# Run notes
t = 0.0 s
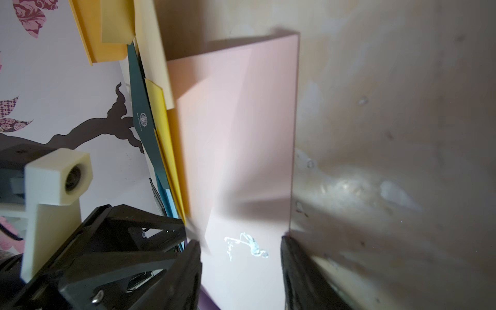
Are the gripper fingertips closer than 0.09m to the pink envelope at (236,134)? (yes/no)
Yes.
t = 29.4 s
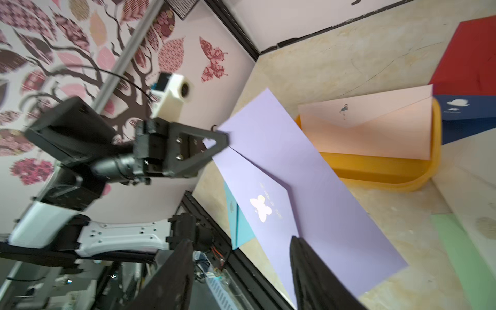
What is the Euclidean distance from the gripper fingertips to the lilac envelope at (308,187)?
0.119m.
